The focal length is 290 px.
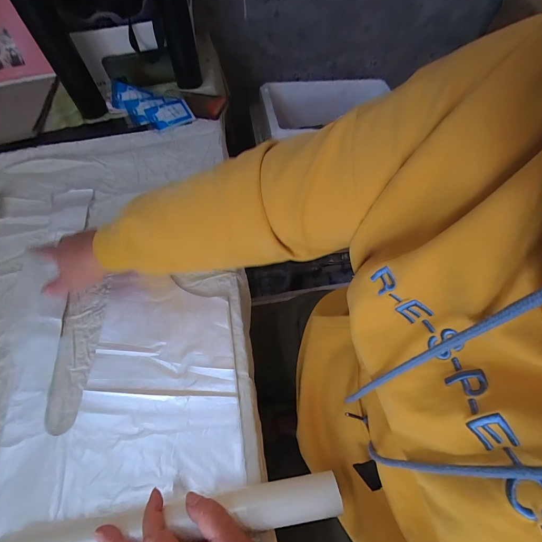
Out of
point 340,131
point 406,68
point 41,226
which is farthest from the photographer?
point 406,68

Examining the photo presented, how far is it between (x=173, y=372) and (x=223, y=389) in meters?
0.074

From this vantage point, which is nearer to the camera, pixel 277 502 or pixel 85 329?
pixel 277 502

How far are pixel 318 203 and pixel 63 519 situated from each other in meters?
0.424

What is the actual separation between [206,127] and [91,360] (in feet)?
1.623

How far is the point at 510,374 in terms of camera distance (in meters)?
0.178

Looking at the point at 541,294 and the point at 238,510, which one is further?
the point at 238,510

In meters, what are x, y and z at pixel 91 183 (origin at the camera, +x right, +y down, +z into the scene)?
(-0.353, -0.169, 0.560)

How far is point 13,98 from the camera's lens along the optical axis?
724 millimetres

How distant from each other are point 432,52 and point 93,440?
4.169 ft

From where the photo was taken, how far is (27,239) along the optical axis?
498 mm

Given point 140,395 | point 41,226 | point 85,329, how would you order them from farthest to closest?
point 41,226 > point 85,329 > point 140,395

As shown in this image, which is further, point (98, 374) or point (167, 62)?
point (167, 62)

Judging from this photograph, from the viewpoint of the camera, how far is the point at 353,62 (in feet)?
3.073

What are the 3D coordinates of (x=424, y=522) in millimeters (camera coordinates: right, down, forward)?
(124, 205, 234)

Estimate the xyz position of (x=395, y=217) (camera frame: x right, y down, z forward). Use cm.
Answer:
(9.0, -3.8, 21.7)

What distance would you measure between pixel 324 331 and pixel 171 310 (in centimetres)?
22.8

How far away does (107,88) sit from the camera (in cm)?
67.6

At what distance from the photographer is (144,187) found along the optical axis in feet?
1.816

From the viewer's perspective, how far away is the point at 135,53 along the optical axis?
2.103 ft

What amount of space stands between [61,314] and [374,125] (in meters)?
0.471

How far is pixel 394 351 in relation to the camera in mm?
238

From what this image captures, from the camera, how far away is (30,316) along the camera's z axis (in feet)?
1.365
